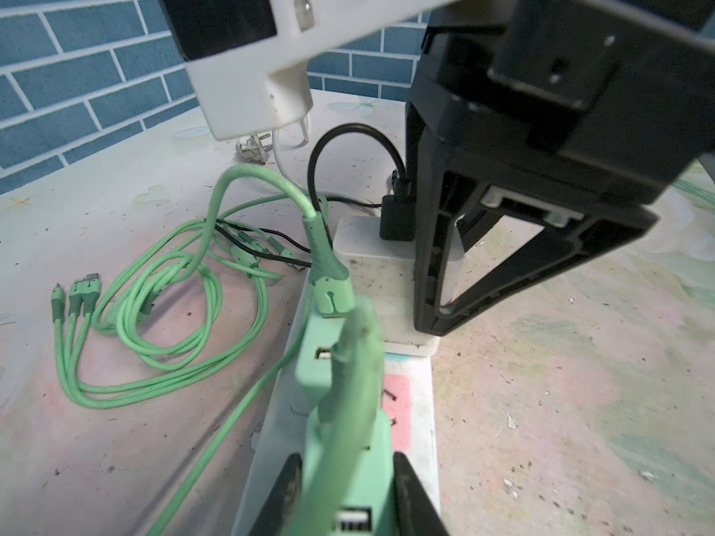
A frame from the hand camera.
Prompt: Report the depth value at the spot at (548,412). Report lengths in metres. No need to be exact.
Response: Around 0.17 metres.

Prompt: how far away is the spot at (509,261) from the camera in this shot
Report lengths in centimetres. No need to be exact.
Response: Around 12 centimetres.

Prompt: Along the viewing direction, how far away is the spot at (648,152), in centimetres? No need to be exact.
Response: Around 7 centimetres.

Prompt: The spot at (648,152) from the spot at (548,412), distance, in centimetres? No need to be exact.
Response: Around 15 centimetres.

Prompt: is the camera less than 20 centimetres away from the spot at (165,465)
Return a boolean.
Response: True

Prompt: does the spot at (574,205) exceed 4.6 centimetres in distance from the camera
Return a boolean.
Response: True

